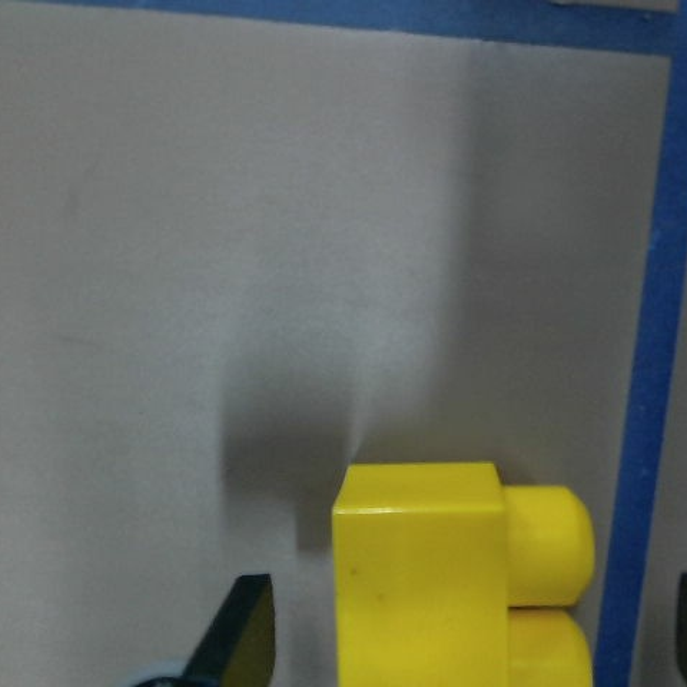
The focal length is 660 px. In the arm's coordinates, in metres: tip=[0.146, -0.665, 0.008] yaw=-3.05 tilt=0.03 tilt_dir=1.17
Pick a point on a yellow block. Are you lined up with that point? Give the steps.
Yellow block: pixel (440, 587)
Where the gripper would land: (480, 583)
Offset right in the image ~ -0.010 m
Offset up in the image ~ 0.009 m
Image right, in the arm's axes = (cos(yaw), sin(yaw)) = (cos(-3.05), sin(-3.05)) = (-0.996, -0.091)
Image up, in the arm's axes = (-sin(yaw), cos(yaw)) = (0.091, -0.996)
Move = offset right * image right + offset up * image up = -0.010 * (-0.996, -0.091) + 0.009 * (0.091, -0.996) = (0.011, -0.008) m
Goal = tip + move = (0.146, -0.665) + (0.011, -0.008) = (0.157, -0.673) m
Distance to move = sqrt(0.011**2 + (-0.008)**2) = 0.014 m
Lined up (within 0.02 m)? 0.014 < 0.02, so yes
